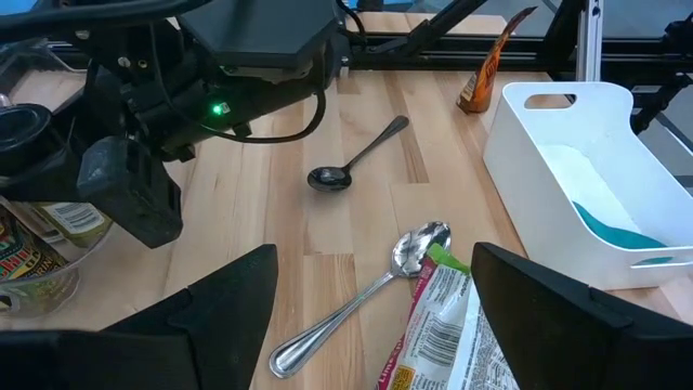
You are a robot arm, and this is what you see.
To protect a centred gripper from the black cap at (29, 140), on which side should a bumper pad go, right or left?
left

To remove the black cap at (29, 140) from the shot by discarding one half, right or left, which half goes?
left

